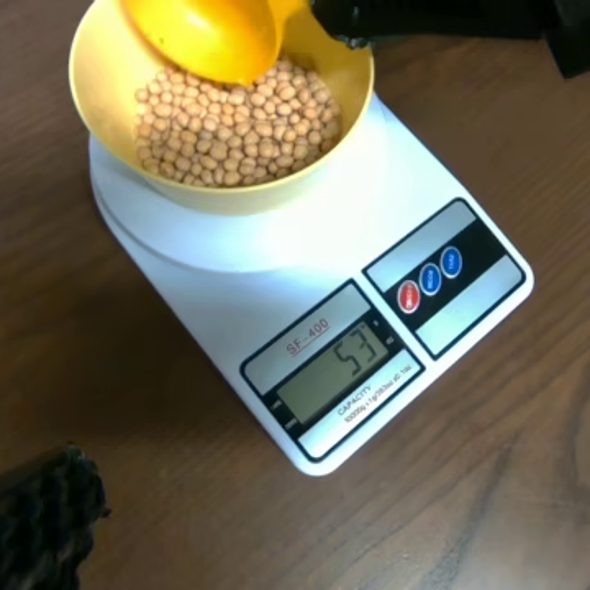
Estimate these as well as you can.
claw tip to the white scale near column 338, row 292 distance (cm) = 16.1
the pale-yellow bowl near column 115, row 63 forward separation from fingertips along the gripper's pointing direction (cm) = 17.8
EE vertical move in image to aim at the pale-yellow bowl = up
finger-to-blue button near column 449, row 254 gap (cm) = 18.6
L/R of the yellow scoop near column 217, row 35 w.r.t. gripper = left
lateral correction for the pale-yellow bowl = left
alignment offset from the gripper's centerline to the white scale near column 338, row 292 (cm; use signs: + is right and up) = [-0.9, -3.7]
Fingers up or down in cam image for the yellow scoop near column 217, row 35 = up
